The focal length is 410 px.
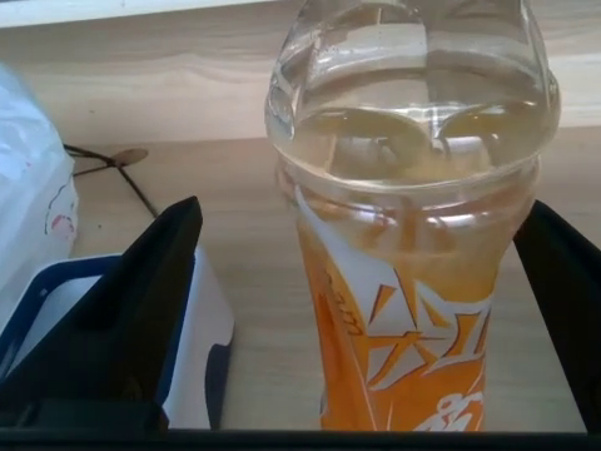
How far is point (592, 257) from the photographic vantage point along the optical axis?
0.087 metres

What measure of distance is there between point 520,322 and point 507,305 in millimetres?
14

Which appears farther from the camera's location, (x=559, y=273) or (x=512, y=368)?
(x=512, y=368)

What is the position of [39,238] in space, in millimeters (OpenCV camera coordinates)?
(-177, 9, 293)

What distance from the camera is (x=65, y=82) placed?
0.515 m

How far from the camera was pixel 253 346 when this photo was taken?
25.4 centimetres

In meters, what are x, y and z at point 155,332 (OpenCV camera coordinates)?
(-0.030, 0.022, 0.088)

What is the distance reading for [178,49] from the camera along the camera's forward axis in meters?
0.455

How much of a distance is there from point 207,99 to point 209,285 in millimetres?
323

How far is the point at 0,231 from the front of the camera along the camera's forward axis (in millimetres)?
267

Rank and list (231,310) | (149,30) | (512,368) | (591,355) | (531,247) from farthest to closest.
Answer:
(149,30) → (231,310) → (512,368) → (531,247) → (591,355)

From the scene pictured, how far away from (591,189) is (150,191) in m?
0.408

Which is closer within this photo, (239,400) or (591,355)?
(591,355)

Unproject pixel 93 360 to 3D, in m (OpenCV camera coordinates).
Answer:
(-0.034, 0.022, 0.070)

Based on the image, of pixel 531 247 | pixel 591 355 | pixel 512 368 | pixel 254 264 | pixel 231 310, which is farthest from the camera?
pixel 254 264

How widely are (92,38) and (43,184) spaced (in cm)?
27.0

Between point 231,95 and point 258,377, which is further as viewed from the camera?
point 231,95

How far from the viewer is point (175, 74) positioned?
475mm

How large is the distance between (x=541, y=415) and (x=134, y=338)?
0.195 metres

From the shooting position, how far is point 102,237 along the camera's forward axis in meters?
0.383

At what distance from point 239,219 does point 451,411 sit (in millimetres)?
270

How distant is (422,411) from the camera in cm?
12.0

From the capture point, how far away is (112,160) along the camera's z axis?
512 mm
